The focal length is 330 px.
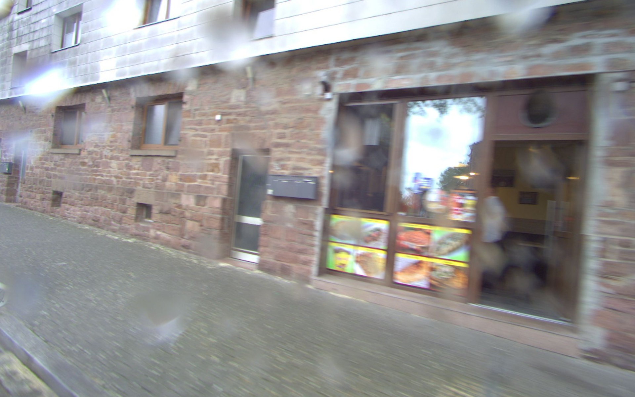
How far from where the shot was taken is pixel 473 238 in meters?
4.39

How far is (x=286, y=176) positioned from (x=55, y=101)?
8.79 m

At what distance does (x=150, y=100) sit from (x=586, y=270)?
8685 mm

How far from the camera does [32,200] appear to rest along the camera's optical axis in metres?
9.87

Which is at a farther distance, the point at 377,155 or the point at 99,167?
the point at 99,167

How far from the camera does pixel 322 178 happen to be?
17.3ft

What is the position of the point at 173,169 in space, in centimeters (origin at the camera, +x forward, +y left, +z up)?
(697, 311, 78)

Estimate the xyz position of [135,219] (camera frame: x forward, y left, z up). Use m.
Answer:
(7.44, 4.19, -0.27)

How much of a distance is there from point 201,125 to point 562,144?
241 inches

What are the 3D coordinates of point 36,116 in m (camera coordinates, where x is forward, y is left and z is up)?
(10.19, 8.82, 2.74)

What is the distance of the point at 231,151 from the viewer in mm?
6238

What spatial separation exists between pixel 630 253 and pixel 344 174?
3693 mm

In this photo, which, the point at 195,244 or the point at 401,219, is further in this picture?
the point at 195,244

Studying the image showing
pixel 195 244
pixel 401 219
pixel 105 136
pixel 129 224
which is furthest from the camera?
pixel 105 136

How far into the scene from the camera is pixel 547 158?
897 centimetres

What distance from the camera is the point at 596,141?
11.9 ft

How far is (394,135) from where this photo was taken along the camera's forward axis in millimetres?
4893

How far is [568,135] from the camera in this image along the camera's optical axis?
394 centimetres

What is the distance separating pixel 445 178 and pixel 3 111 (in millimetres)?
15207

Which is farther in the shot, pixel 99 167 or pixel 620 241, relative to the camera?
pixel 99 167

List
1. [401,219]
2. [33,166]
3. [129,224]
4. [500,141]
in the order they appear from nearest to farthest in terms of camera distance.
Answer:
[500,141]
[401,219]
[129,224]
[33,166]

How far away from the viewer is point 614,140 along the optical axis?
3.56 m

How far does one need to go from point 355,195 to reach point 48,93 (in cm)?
955
